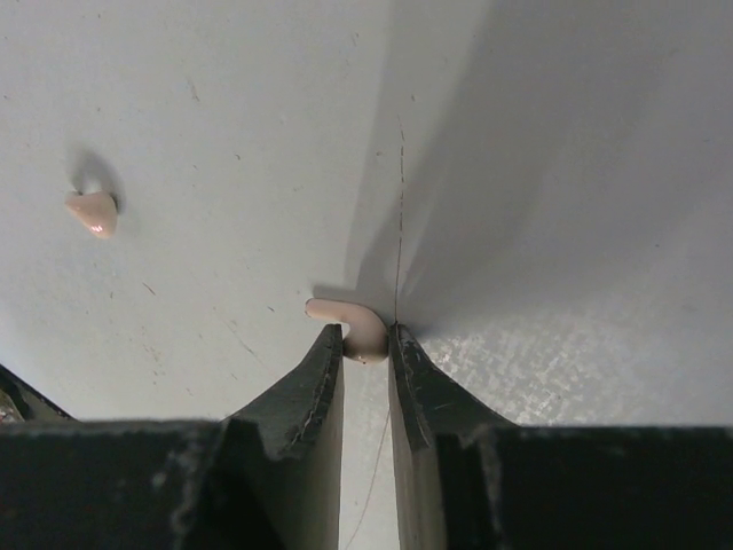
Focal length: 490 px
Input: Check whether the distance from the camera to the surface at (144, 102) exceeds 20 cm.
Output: nope
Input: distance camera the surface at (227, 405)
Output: 24.5 cm
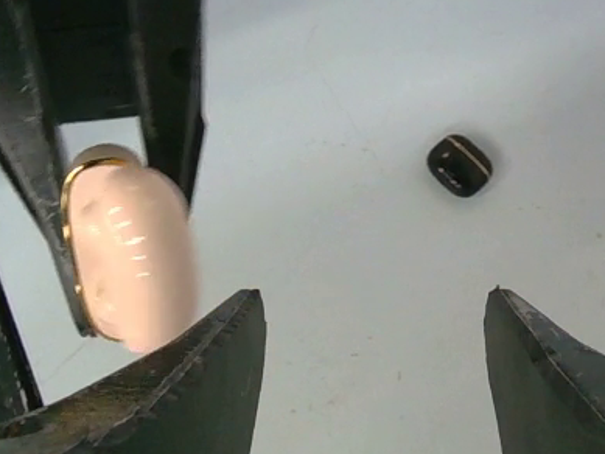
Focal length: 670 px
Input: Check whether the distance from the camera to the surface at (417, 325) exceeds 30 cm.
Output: yep
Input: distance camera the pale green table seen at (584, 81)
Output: 60.6 cm
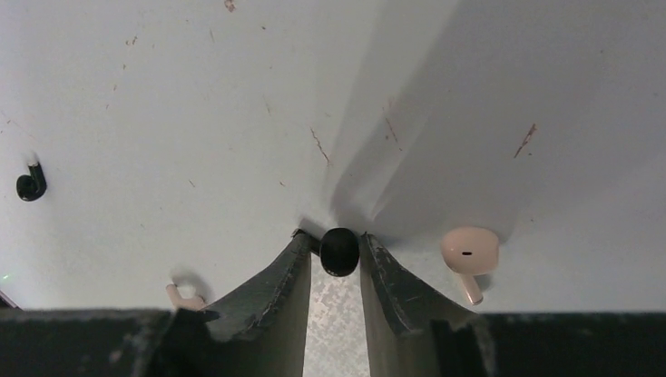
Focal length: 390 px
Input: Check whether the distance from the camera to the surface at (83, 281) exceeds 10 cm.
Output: yep
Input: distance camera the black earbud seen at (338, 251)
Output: 14.9 cm
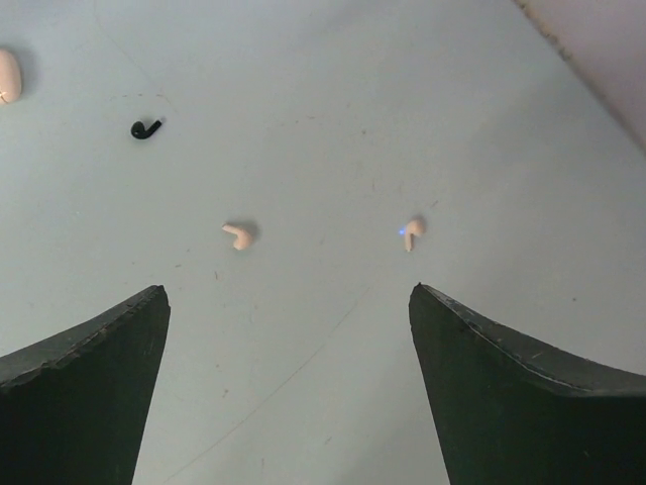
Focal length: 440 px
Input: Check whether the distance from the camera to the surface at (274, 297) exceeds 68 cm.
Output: nope
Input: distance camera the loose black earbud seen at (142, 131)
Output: 41.9 cm
